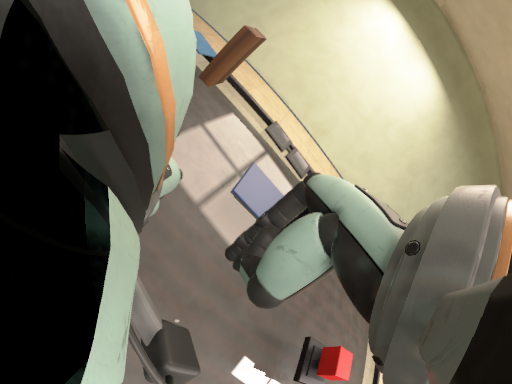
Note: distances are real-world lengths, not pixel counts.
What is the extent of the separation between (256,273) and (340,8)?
146.46 inches

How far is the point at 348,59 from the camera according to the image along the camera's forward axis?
2697 mm

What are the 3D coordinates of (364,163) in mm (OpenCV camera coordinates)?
(1944, -511, 3564)

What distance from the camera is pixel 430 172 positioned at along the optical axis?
312.6 centimetres

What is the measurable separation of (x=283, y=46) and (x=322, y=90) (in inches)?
37.40

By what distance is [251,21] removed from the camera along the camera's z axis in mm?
2790

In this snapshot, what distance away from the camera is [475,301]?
0.010 metres

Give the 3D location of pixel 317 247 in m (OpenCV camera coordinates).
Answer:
(0.022, 0.019, 0.073)

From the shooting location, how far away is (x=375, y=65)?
2.590 m

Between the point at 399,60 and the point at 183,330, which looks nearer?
the point at 183,330

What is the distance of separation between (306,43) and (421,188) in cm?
332.3

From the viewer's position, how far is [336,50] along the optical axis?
2681 mm

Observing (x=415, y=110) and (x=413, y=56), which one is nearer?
(x=413, y=56)

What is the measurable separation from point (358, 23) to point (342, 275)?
145.23 inches

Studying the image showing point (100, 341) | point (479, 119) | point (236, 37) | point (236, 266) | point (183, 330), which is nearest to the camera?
point (100, 341)

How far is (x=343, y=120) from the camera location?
328.7 cm

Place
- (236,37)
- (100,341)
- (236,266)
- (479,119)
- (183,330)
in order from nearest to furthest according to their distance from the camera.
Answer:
(100,341) < (183,330) < (236,266) < (236,37) < (479,119)

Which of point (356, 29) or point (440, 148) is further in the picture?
point (440, 148)

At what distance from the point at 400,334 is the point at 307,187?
3.30 inches

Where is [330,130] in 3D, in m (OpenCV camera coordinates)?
(1.266, -1.045, 3.466)

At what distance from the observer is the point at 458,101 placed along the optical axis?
226.3cm

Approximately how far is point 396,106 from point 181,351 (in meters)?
3.843

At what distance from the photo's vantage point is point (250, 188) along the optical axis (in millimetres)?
451
